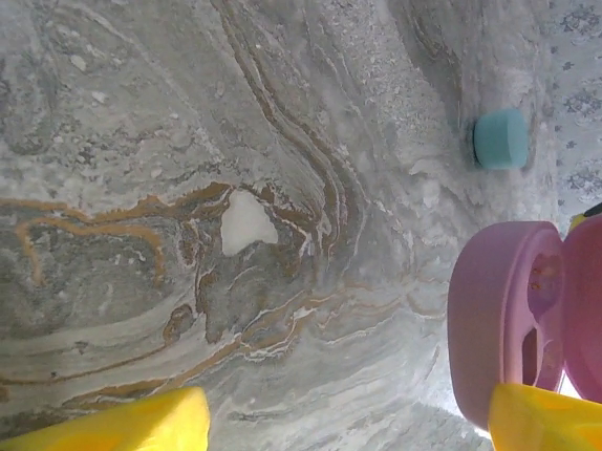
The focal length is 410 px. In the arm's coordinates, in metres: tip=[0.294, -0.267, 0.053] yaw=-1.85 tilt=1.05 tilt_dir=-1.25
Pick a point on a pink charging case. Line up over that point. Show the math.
Pink charging case: at (541, 306)
Spot straight below the gripper: (234, 382)
Gap right in the picture ≈ 0.032 m
Gap up in the picture ≈ 0.022 m
Picture right, in the arm's axes = (cos(yaw), sin(yaw)) = (cos(-1.85), sin(-1.85)) = (-0.276, -0.961)
Picture up, in the arm's axes = (-sin(yaw), cos(yaw)) = (0.961, -0.276)
Move = gap right * picture right + gap up * picture up = 0.032 * (-0.276, -0.961) + 0.022 * (0.961, -0.276) = (0.012, -0.037) m
New position = tip + move = (0.294, -0.267) + (0.012, -0.037) = (0.306, -0.304) m
Length of the move = sqrt(0.012^2 + (-0.037)^2) = 0.039 m
Lined up before the move (within 0.02 m)? 0.039 >= 0.02, so no
